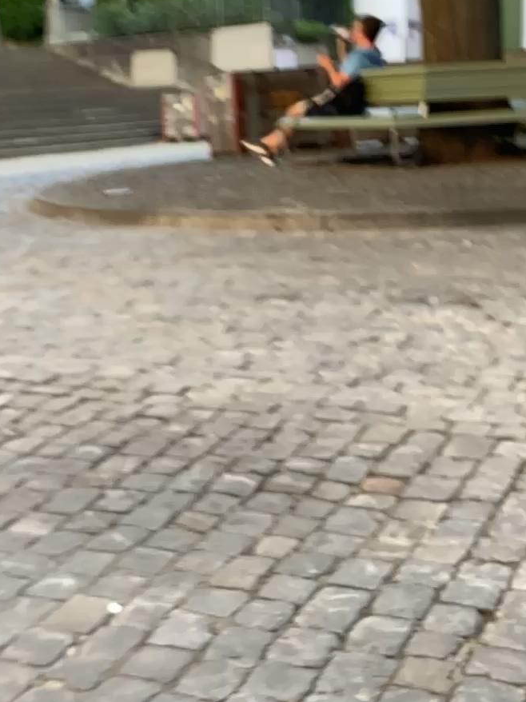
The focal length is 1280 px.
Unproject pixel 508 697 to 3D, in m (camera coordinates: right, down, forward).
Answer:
(0.44, 0.63, 2.33)

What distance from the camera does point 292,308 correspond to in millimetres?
4907

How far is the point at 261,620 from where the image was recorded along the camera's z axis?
263 centimetres

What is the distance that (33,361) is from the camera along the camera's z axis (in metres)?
4.42

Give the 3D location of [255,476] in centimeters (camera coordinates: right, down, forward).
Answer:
(-2, 34, 344)

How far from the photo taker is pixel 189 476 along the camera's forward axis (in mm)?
3446

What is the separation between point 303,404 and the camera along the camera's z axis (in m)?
3.97

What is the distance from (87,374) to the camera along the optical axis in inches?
169

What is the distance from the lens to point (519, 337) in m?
4.41

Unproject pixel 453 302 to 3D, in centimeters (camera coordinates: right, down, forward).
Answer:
(71, -18, 487)

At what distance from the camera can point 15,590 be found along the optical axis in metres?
2.79

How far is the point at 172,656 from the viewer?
8.15ft
